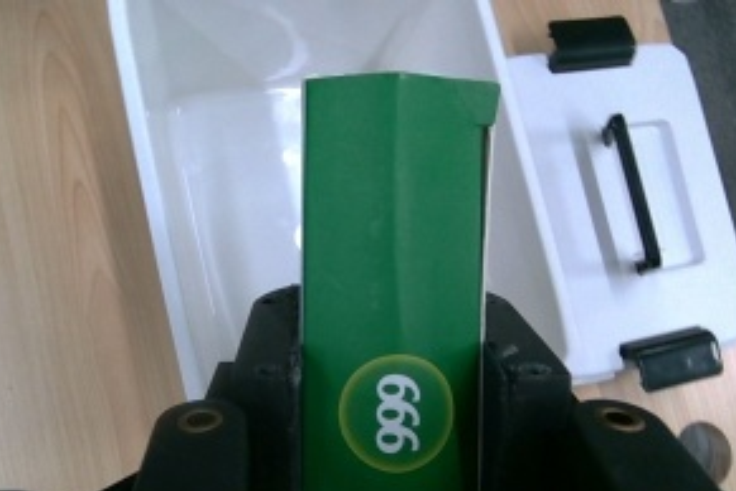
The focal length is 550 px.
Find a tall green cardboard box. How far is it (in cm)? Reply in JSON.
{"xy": [395, 125], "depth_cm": 8.1}
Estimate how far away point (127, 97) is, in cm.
23.1
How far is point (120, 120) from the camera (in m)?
0.357
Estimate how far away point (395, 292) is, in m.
0.082
